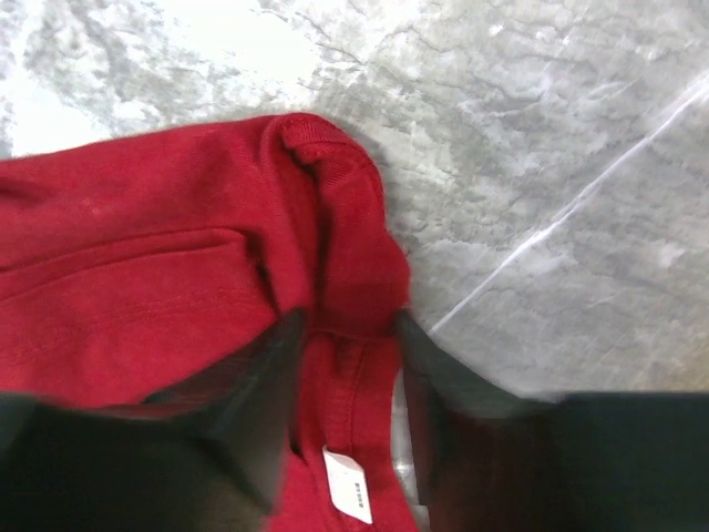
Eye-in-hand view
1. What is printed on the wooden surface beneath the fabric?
The surface is grey and marble-patterned, not wooden.
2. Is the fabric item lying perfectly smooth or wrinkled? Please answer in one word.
Wrinkled
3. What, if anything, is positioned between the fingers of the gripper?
A section of red fabric is positioned between the gripper's fingers.
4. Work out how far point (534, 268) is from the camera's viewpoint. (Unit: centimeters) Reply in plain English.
That's 14 cm.
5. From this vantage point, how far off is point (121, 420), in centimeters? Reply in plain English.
Looks like 4 cm.
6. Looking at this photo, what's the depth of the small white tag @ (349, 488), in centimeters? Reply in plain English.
That's 17 cm.
